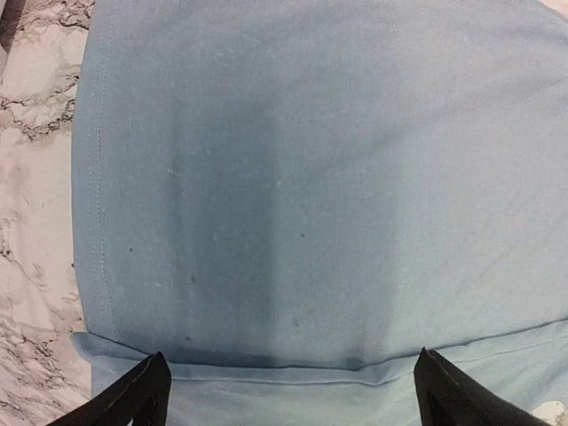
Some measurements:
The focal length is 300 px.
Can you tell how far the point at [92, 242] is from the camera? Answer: around 14.3 cm
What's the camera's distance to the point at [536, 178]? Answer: around 14.5 cm
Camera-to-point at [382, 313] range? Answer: around 15.1 cm
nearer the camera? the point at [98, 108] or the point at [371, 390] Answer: the point at [98, 108]
